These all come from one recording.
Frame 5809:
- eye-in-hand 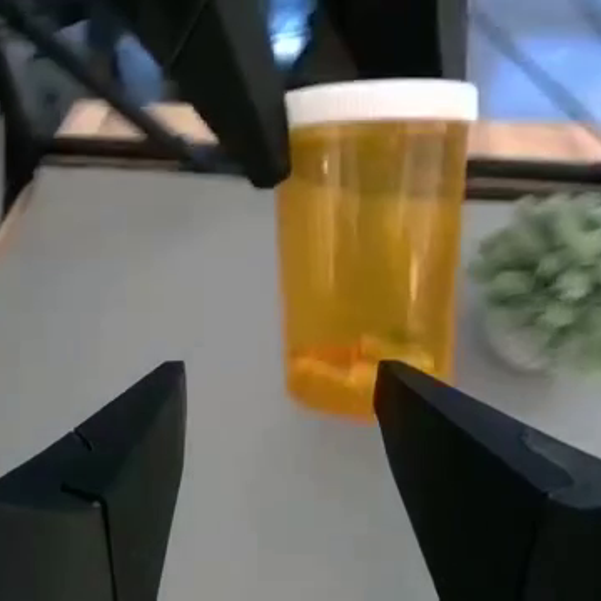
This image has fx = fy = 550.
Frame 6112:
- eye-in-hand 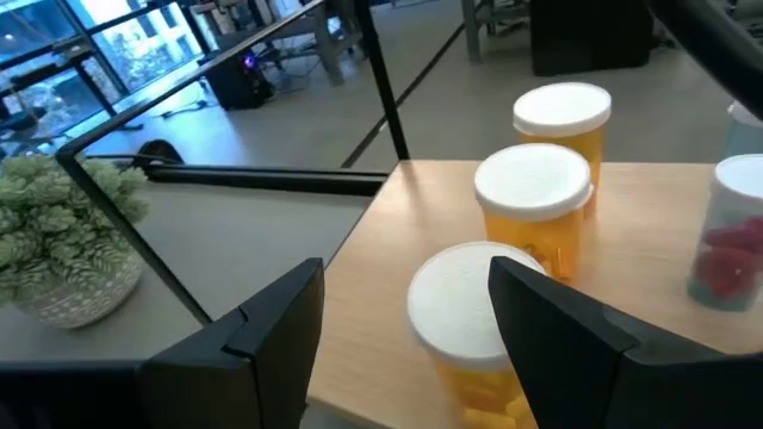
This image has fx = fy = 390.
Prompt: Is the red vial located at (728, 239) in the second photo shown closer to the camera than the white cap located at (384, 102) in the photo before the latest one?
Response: no

